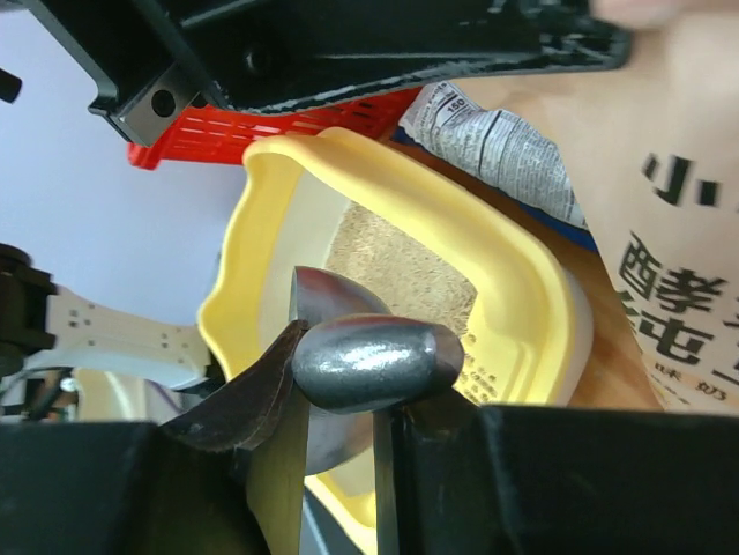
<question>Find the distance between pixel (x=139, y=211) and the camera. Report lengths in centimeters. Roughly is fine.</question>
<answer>77 cm</answer>
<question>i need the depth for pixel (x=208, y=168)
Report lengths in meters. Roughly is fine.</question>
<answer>0.78 m</answer>
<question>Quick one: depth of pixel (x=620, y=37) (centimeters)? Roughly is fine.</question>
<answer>7 cm</answer>
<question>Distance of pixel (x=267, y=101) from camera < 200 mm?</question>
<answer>yep</answer>
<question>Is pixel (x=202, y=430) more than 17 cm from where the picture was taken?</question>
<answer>nope</answer>
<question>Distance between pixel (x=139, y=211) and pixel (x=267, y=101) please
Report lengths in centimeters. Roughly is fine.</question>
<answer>75 cm</answer>
